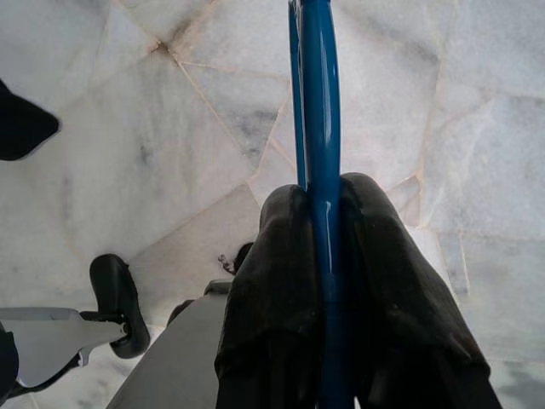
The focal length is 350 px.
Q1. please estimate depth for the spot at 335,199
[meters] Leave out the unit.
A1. 0.079

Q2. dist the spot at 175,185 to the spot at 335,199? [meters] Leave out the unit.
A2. 0.612

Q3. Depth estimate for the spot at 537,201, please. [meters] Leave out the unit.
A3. 0.669

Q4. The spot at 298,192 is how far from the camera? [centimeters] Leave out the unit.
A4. 8.5

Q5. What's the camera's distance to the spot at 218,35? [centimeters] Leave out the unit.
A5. 66.3

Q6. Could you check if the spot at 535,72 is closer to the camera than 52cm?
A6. No

